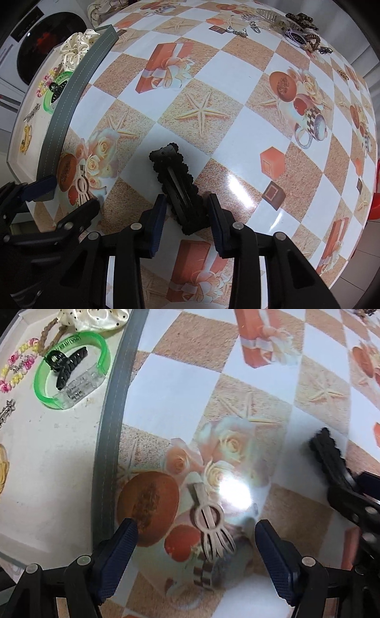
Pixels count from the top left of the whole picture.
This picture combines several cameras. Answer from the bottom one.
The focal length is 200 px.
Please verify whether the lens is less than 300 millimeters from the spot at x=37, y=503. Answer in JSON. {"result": true}
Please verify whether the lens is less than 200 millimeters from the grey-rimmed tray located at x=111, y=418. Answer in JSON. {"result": true}
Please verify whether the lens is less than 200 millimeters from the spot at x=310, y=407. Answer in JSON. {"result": true}
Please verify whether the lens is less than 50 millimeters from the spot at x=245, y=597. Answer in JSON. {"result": false}
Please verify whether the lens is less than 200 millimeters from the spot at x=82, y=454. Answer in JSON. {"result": true}
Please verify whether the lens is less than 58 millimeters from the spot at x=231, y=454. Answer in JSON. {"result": false}
